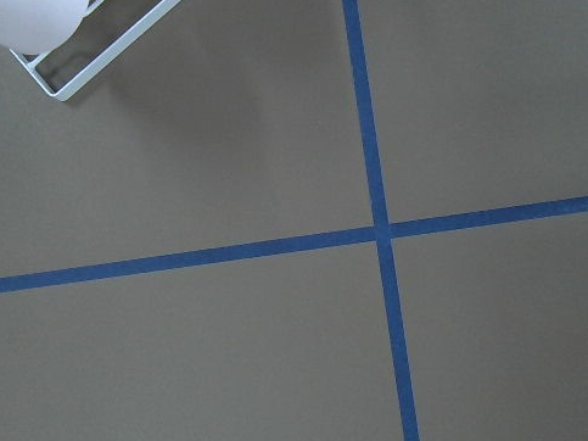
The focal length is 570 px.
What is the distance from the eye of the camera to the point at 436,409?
37.0 cm

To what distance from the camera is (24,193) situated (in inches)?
15.55

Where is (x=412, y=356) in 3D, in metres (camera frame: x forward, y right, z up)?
(0.373, 0.078, -0.090)

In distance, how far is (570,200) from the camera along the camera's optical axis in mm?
369

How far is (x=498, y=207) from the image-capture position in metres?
0.37

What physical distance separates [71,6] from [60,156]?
126 millimetres

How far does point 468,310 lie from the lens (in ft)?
1.22

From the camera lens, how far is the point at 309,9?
0.39 metres

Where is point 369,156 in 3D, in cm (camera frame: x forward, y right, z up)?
(37.9, 5.0, 4.3)

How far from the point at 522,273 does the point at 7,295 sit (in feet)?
1.15

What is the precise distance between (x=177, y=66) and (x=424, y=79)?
16.7 cm

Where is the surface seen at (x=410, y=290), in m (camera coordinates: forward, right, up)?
(0.374, 0.078, -0.047)

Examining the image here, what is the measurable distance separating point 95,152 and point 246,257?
0.416ft

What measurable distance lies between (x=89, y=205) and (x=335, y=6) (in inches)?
8.46

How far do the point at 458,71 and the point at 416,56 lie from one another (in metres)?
0.03

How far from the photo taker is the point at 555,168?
1.215 feet

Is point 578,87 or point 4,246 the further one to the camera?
point 4,246

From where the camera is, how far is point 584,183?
14.51 inches

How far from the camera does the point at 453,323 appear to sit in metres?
0.37
